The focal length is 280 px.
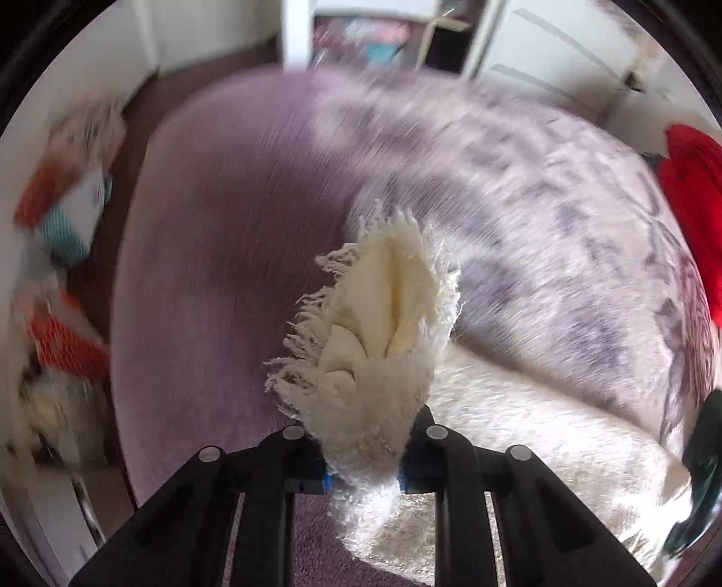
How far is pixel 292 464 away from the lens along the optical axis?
0.224ft

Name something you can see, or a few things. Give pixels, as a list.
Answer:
- purple bedspread (216, 253)

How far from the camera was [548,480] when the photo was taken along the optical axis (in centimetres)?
5.1

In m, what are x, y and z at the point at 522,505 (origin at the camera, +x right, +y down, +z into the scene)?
(0.039, 0.049, 0.047)

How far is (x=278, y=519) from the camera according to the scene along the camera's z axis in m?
0.04

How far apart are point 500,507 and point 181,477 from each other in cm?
8.8

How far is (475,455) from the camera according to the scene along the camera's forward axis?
65mm

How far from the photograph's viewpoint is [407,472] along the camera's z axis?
6.6 cm

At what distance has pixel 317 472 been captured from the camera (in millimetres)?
66

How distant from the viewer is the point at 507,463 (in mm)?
62

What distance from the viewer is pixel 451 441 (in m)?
0.07

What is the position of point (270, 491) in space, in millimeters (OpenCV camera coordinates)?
(-22, 44, 53)
